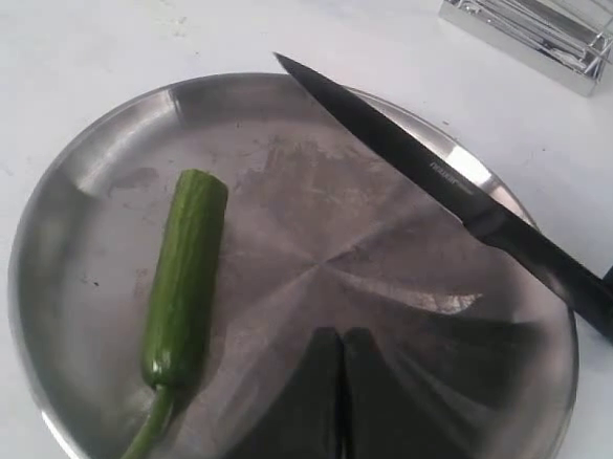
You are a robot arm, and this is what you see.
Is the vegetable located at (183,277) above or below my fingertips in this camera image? above
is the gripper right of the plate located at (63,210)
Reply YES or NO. YES
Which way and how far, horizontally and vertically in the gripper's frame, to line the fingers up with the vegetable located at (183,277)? 6.3 centimeters left, then 2.0 centimeters down
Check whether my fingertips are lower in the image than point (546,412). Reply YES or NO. NO
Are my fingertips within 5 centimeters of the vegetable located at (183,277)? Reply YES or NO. NO
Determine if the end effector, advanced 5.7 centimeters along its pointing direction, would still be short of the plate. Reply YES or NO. YES
